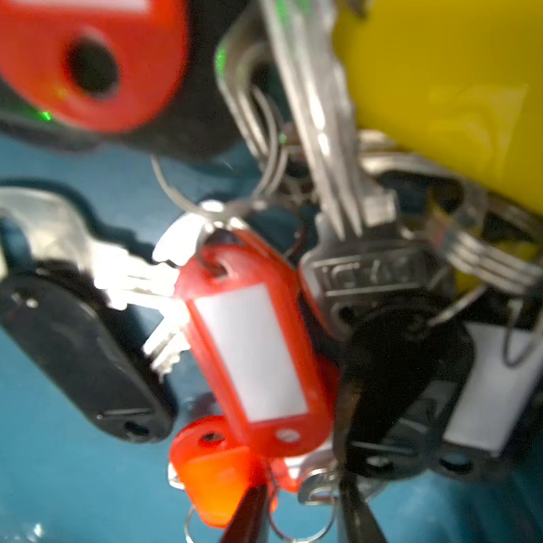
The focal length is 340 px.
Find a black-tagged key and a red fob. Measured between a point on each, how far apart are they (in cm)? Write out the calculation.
Black-tagged key: at (57, 319), depth ~ 6.8 cm
Red fob: at (247, 336), depth ~ 5.8 cm
Gap in the image plane ~ 4.0 cm
Depth gap = 6.8 - 5.8 = 1.0 cm
Straight-line distance = sqrt(gap in the image plane**2 + depth gap**2) = sqrt(4.0**2 + 1.0**2) = 4.1 cm
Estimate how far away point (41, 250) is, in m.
0.06
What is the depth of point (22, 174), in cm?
5.7
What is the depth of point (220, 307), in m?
0.06
